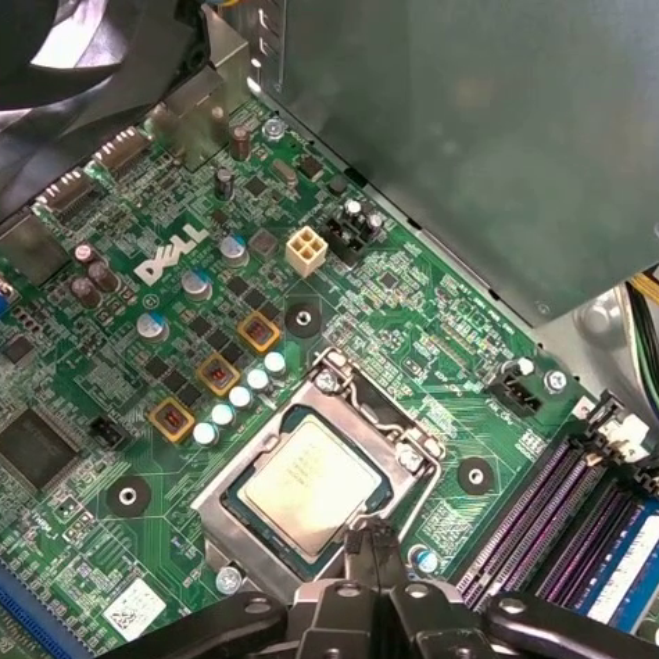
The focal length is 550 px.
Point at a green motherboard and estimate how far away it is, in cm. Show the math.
Pixel: (70, 373)
Opposite edges: (38, 596), (397, 222)
Apparent span = sqrt((397 - 38)^2 + (596 - 222)^2) = 518 px
True span: about 16.0 cm
Depth = focal length * true span / apparent span = 550 * 16.0 / 518 = 17.0 cm
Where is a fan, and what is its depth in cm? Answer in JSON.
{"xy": [45, 117], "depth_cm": 12.8}
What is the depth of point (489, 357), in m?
0.19
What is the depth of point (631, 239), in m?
0.14
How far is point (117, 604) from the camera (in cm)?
15.2
